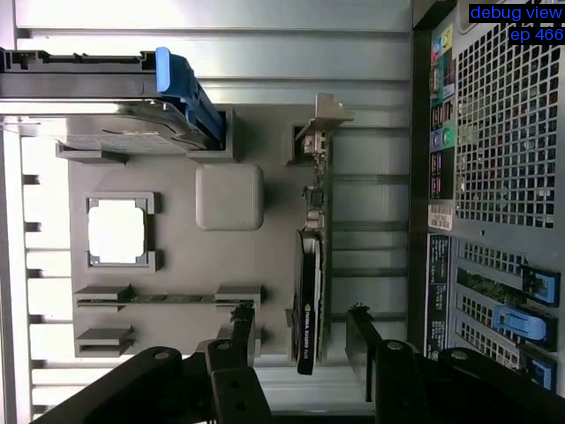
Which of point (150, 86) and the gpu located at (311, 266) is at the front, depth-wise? The closer one is point (150, 86).
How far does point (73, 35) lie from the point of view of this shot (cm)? 29 centimetres from the camera.
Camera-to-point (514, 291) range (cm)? Depth: 18 centimetres.
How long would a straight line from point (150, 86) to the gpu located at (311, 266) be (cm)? The distance is about 13 centimetres.
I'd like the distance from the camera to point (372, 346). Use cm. Looks like 11 centimetres.
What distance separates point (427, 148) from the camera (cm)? About 28 centimetres.
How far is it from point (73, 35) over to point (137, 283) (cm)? About 21 centimetres, straight-line.
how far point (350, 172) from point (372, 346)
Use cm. roughly 20 centimetres
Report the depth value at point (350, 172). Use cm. Looks like 29 centimetres.
